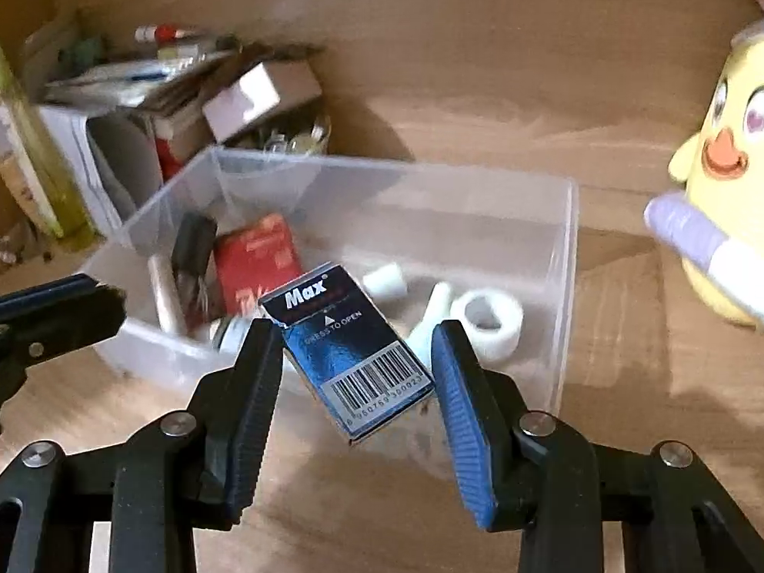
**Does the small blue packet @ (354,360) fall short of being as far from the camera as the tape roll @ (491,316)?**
yes

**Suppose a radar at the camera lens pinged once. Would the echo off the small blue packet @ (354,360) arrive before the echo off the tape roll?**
yes

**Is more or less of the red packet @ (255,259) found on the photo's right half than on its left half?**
less

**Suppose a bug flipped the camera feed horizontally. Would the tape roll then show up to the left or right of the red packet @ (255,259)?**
left

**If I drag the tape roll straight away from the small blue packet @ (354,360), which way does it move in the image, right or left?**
right

